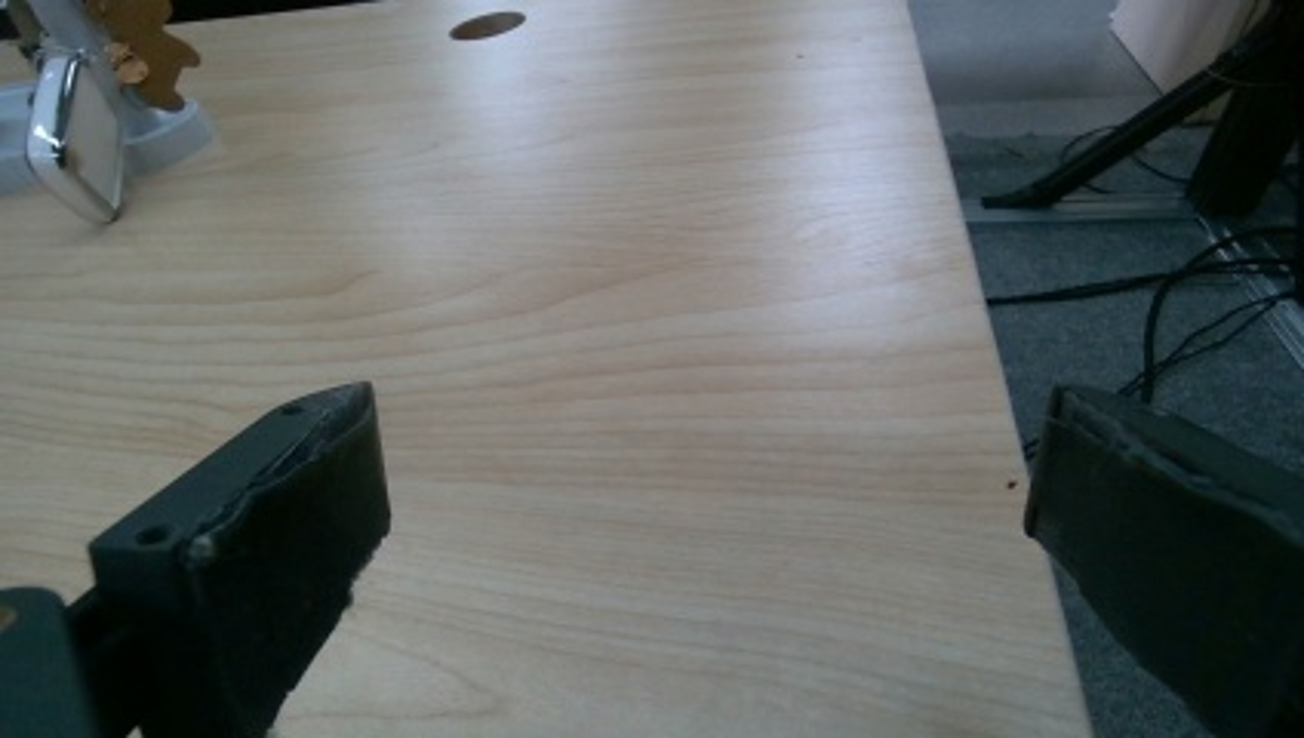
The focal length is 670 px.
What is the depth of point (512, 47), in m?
0.389
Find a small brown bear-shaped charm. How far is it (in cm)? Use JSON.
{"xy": [152, 53], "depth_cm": 32.6}
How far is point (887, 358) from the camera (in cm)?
17.6
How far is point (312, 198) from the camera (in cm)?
28.6
